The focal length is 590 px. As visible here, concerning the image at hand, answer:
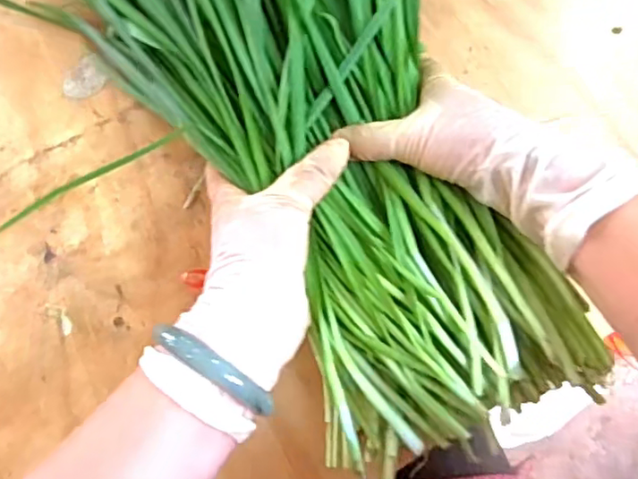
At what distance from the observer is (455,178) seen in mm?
308

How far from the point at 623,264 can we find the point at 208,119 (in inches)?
9.34

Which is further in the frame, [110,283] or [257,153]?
[110,283]

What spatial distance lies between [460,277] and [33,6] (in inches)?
15.90

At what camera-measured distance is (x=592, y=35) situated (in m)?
0.446

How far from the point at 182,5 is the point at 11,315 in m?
0.234

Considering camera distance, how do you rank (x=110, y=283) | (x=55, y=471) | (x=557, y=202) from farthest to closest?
(x=110, y=283) > (x=557, y=202) > (x=55, y=471)

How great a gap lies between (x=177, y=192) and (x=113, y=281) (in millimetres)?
76

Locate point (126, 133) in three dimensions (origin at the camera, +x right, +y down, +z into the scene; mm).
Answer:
(-143, -79, 430)

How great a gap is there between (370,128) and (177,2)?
0.154 metres

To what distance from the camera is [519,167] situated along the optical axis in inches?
11.12

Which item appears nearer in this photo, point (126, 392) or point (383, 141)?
point (126, 392)

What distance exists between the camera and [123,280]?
0.398 meters

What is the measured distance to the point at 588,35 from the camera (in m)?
0.447

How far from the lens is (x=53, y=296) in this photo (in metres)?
0.394

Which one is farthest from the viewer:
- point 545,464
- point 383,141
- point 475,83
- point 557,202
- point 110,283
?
point 545,464

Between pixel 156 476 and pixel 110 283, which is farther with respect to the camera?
pixel 110 283

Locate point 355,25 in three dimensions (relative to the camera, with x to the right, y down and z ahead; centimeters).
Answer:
(2.2, -13.0, 35.1)

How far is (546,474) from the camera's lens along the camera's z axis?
2.812 feet

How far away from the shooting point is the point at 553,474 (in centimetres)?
85.2

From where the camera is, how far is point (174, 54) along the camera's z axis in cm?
37.7

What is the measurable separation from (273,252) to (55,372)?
7.42 inches

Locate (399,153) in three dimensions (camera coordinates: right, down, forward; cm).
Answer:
(4.3, -4.7, 32.1)
